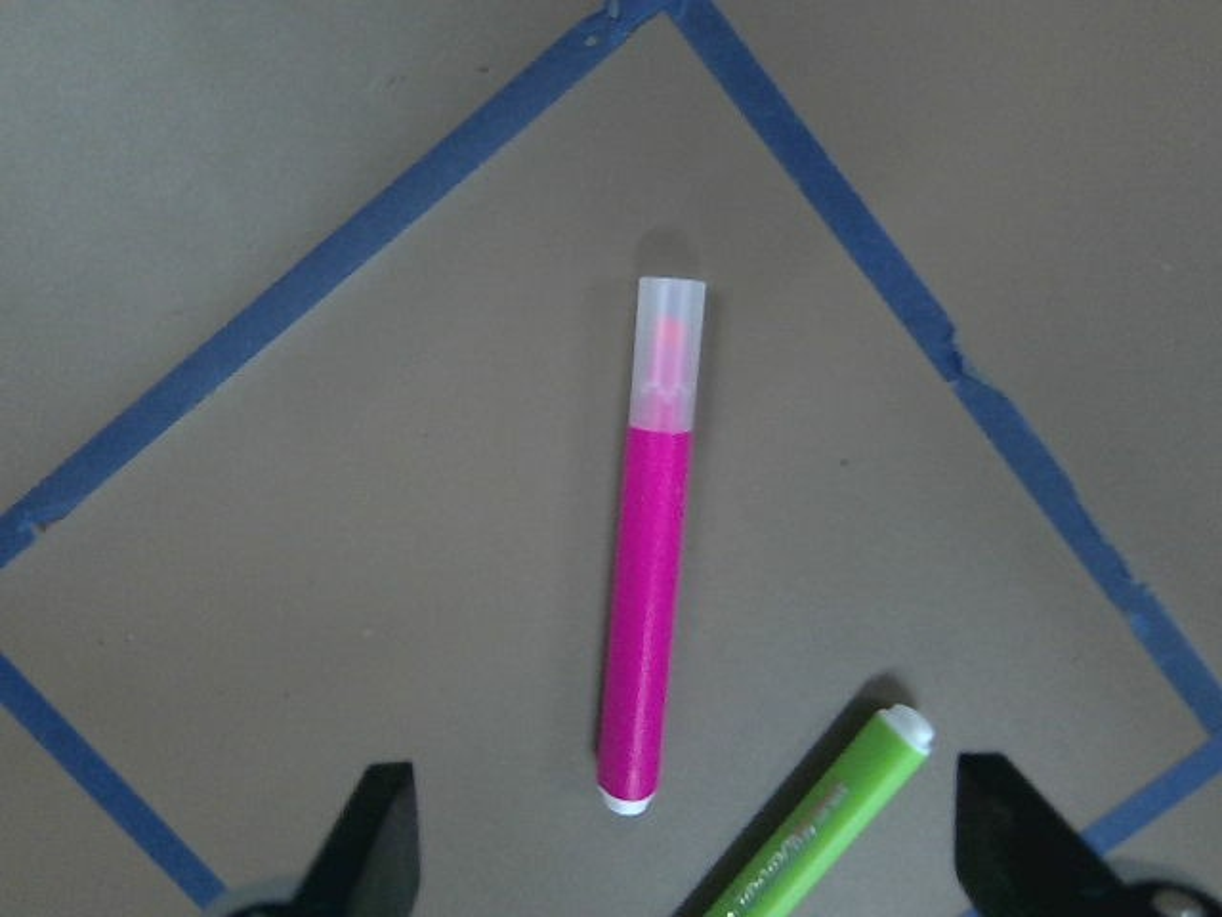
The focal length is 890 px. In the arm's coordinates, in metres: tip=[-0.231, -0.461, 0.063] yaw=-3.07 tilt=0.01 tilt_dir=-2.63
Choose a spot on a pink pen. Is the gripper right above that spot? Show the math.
Pink pen: at (669, 304)
Spot straight below the gripper: (661, 667)
Error right in the picture ≈ 0.003 m
Error up in the picture ≈ 0.088 m
Picture right, in the arm's axes = (cos(yaw), sin(yaw)) = (cos(-3.07), sin(-3.07)) = (-0.997, -0.072)
Picture up, in the arm's axes = (-sin(yaw), cos(yaw)) = (0.072, -0.997)
Move = error right * picture right + error up * picture up = 0.003 * (-0.997, -0.072) + 0.088 * (0.072, -0.997) = (0.003, -0.088) m
Target = tip + move = (-0.231, -0.461) + (0.003, -0.088) = (-0.228, -0.549) m
Distance to move = sqrt(0.003^2 + (-0.088)^2) = 0.088 m
Lined up (within 0.02 m)? 0.088 >= 0.02, so no
